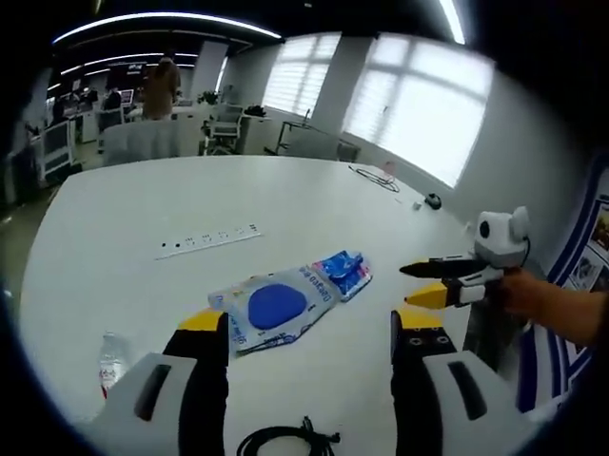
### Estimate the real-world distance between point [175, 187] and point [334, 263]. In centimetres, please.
Roughly 53.8 cm in a straight line.

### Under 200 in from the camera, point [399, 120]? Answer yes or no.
yes

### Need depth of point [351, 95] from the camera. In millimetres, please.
2324 mm, roughly.

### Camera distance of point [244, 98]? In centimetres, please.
Depth: 421.2 cm.

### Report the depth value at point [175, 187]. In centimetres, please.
It's about 53.1 cm away.

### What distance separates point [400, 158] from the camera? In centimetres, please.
That's 210.9 cm.

